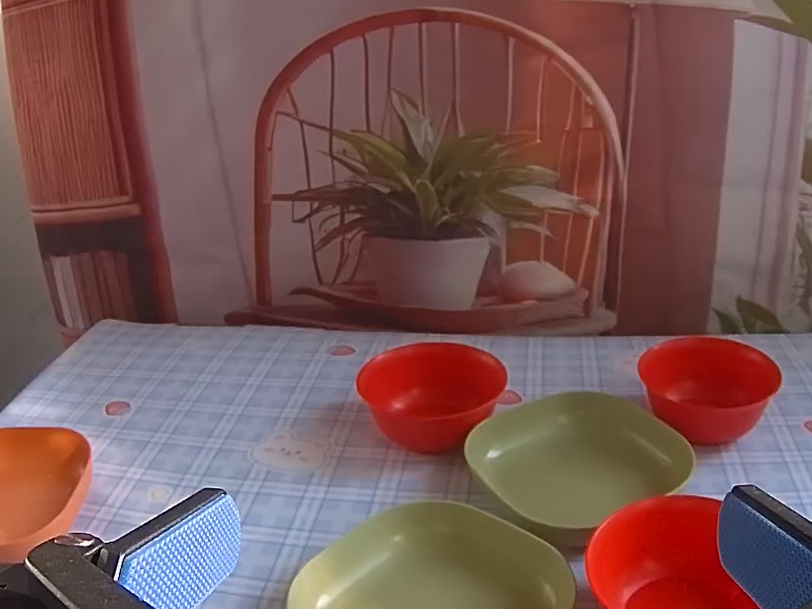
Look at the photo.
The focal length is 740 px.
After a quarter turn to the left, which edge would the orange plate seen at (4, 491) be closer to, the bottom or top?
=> bottom
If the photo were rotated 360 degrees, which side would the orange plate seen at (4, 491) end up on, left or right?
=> left
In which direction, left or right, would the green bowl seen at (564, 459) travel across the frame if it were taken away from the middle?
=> right
